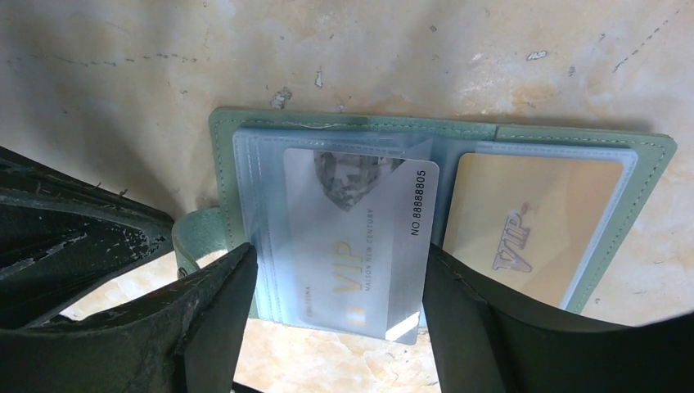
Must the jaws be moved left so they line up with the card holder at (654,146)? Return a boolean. False
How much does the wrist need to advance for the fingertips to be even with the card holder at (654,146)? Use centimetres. The card holder at (654,146) is 1.4 cm ahead.
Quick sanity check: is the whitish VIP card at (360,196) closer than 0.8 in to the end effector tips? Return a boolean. False
